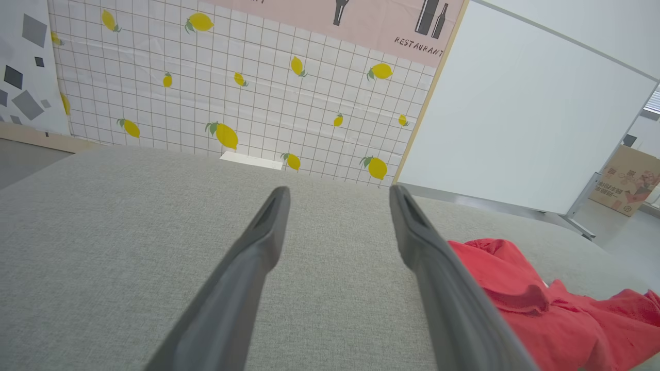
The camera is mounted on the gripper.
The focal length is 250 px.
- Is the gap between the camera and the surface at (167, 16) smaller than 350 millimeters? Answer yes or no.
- no
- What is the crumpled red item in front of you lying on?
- The red fabric is lying on the grey surface.
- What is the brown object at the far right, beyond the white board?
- A cardboard box
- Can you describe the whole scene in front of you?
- I see a wide, grey surface with a crumpled piece of red fabric on it, and my two gripper fingers reach in from the bottom of the view. Behind the surface stand a backdrop with a grid and fruit pattern and a large plain white board. A brown box is visible in the background.
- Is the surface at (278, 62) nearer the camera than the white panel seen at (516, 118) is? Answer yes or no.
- yes
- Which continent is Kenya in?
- Africa
